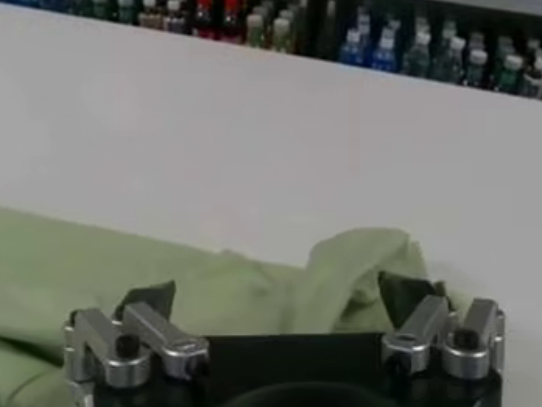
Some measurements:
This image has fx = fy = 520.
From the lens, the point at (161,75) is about 51.7 cm away.
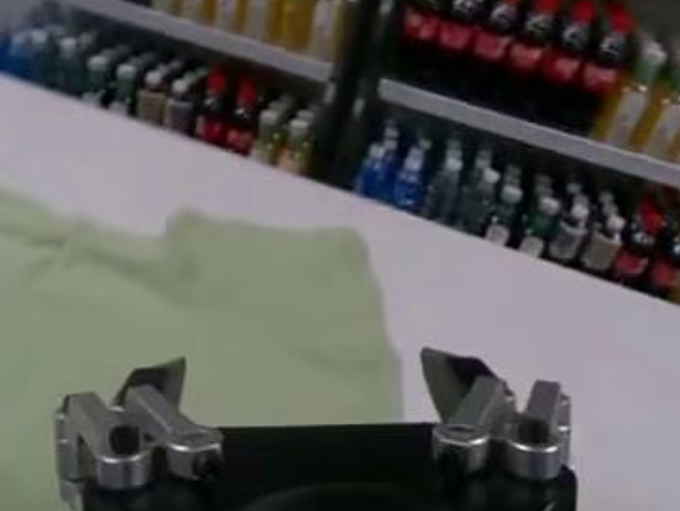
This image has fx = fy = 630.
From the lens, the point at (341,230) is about 58.3 cm away.
